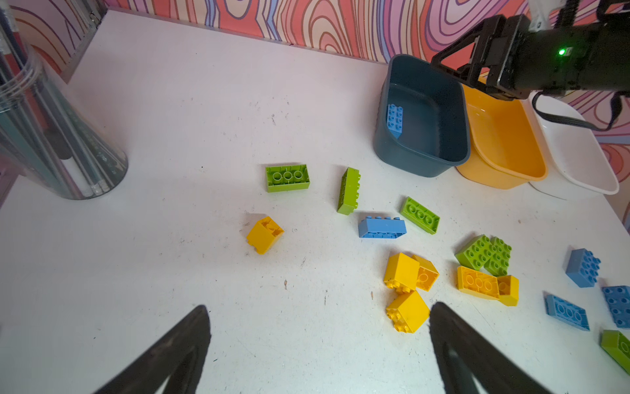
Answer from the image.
Horizontally, the gripper falls on this side of the green lego at x=421, y=216 in the photo: left
The correct sideways move for the gripper to line up with the blue lego at x=379, y=227 is to the right.
